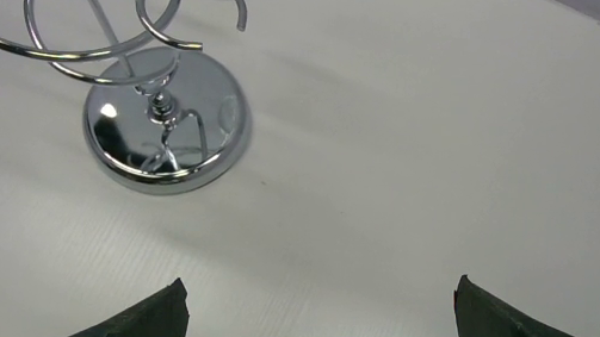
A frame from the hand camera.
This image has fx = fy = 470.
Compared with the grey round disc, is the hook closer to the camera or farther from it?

closer

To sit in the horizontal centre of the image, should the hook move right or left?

right

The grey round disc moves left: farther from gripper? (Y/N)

Y.

